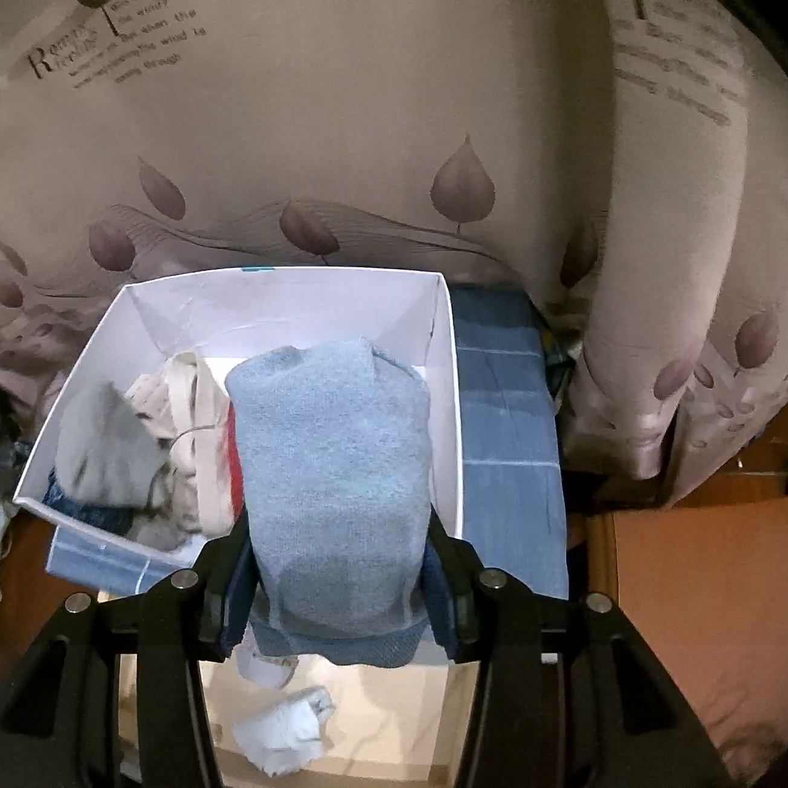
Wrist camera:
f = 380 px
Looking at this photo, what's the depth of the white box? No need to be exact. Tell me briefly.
Somewhere near 0.22 meters.
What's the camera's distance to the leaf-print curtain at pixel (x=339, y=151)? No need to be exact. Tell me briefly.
0.24 meters or so.
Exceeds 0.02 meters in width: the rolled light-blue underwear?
Yep
